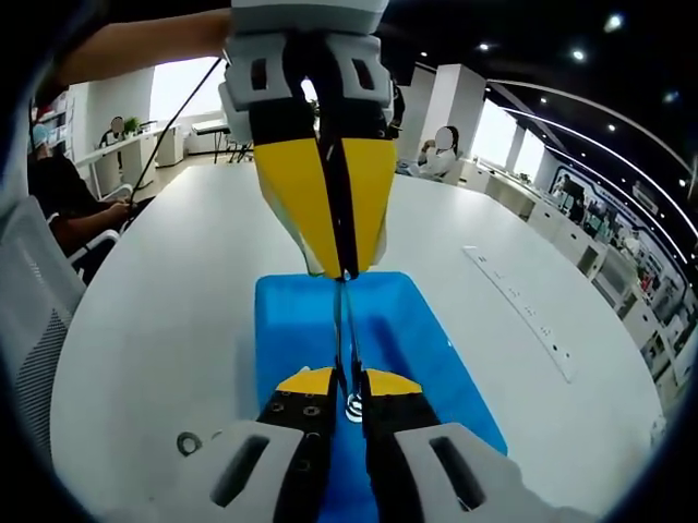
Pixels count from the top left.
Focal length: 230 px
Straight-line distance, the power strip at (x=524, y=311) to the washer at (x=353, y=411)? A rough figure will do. 11 in
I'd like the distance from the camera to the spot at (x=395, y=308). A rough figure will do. 8 in
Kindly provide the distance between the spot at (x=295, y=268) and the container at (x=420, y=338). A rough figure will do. 6 in
